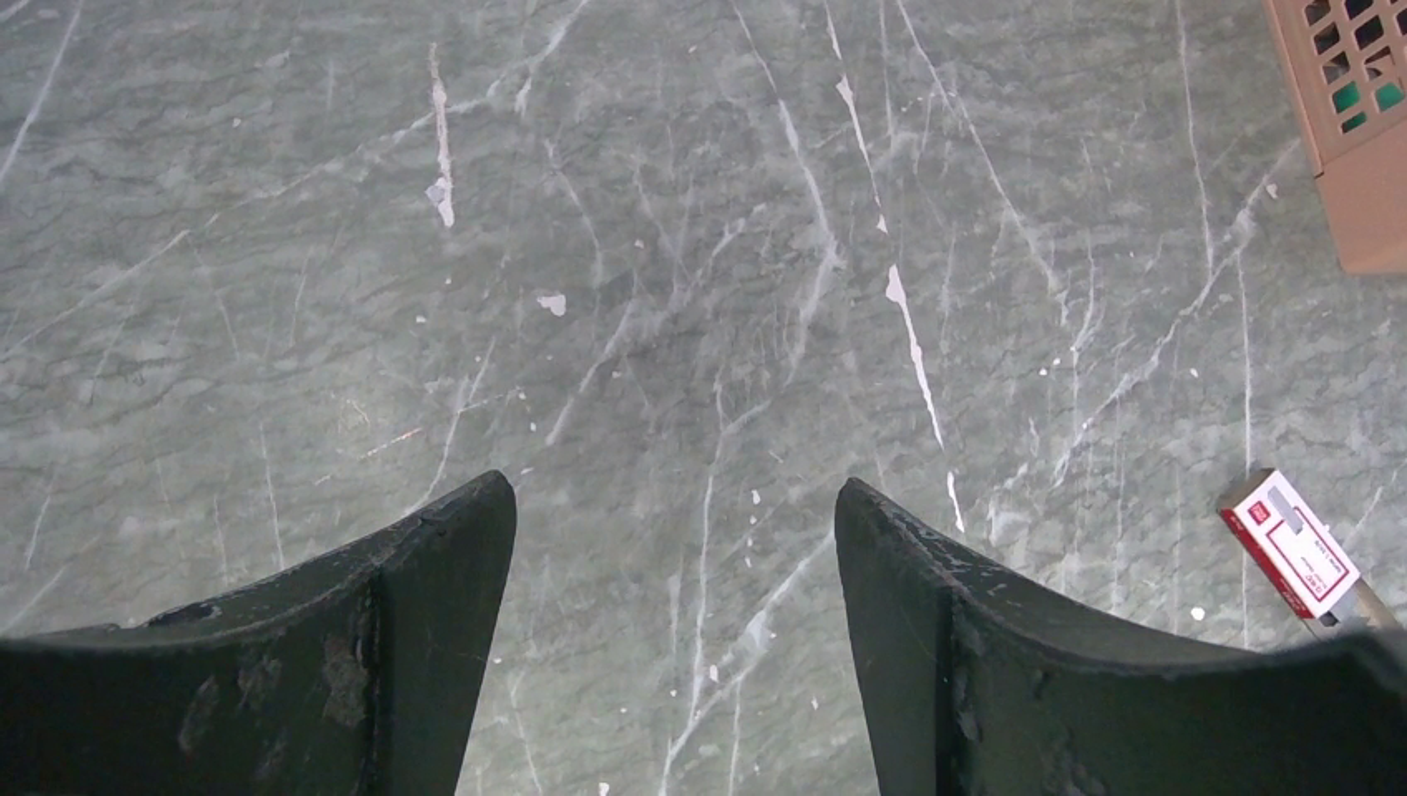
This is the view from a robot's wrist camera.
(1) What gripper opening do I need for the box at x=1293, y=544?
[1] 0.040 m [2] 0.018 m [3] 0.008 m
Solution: [1]
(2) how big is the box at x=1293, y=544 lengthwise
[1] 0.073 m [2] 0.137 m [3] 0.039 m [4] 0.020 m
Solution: [1]
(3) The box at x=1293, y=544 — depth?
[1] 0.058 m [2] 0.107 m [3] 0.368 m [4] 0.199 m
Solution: [3]
